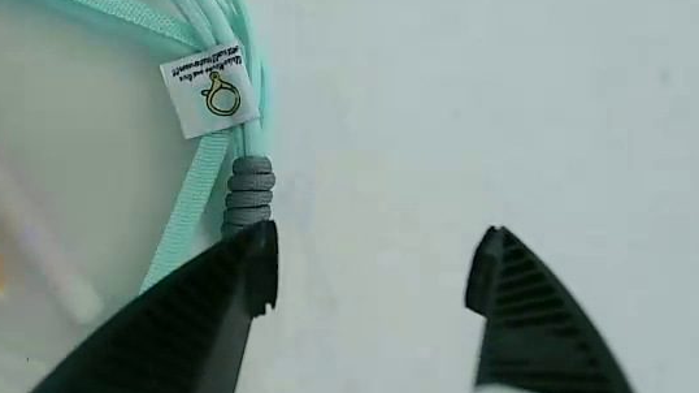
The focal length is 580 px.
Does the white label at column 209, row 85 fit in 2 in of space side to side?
yep
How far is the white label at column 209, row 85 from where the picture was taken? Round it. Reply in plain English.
From the viewpoint of this photo, the white label at column 209, row 85 is 22 cm away.
